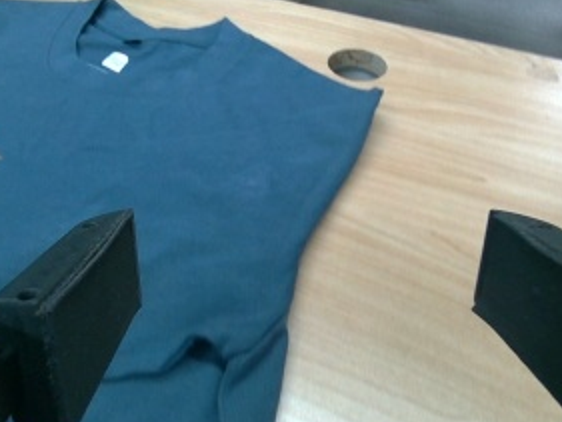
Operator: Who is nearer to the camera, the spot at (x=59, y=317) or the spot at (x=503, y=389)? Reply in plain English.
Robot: The nearer to the camera, of the spot at (x=59, y=317) and the spot at (x=503, y=389), is the spot at (x=59, y=317).
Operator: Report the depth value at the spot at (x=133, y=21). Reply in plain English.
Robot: From the viewpoint of this photo, the spot at (x=133, y=21) is 15.4 in away.
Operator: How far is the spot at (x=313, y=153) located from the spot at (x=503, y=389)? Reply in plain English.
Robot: The estimated distance from the spot at (x=503, y=389) to the spot at (x=313, y=153) is 6.5 in.
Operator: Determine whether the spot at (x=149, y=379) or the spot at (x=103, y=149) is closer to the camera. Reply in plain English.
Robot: Of the spot at (x=149, y=379) and the spot at (x=103, y=149), the lower depth value goes to the spot at (x=149, y=379).
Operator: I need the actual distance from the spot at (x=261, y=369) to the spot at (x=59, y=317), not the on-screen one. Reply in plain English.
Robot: The distance separating the spot at (x=261, y=369) and the spot at (x=59, y=317) is roughly 5.7 in.
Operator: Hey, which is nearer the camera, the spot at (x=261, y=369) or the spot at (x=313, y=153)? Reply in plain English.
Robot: Looking at the spot at (x=261, y=369) and the spot at (x=313, y=153), the camera sits closer to the spot at (x=261, y=369).
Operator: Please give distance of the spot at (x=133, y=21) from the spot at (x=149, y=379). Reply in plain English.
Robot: The direct distance between the spot at (x=133, y=21) and the spot at (x=149, y=379) works out to 12.9 in.
